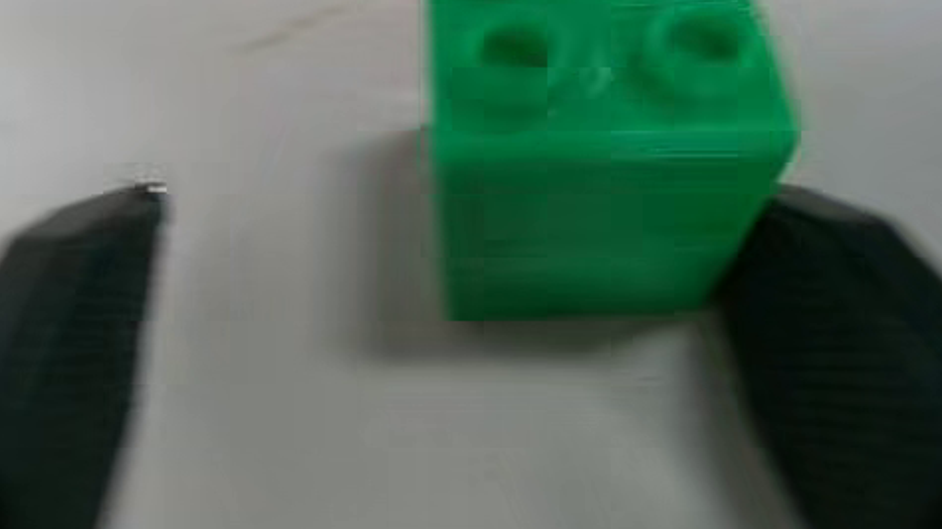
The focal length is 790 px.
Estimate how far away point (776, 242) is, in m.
0.08
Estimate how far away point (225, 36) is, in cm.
12.5
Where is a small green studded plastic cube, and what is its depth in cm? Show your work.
Location: (615, 123)
Endpoints: (432, 113), (784, 91)
Size in pixels = √((784 - 432)² + (113 - 91)²) = 353 px
Physical size ≈ 3.2 cm
Depth = focal length × physical size / size in pixels = 790 × 3.2 / 353 = 7.2 cm
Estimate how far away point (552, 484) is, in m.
0.08
